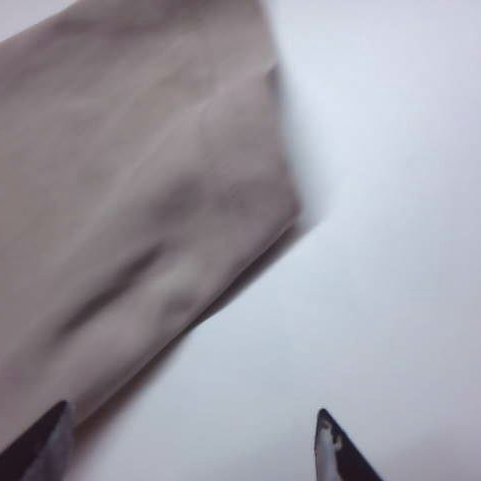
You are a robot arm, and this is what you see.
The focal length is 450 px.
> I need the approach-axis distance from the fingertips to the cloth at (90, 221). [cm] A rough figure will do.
approximately 10 cm
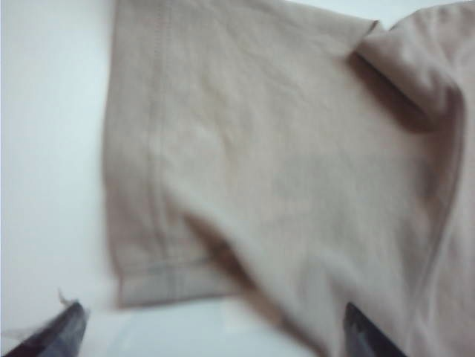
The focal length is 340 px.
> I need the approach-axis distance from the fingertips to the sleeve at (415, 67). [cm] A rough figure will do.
approximately 16 cm
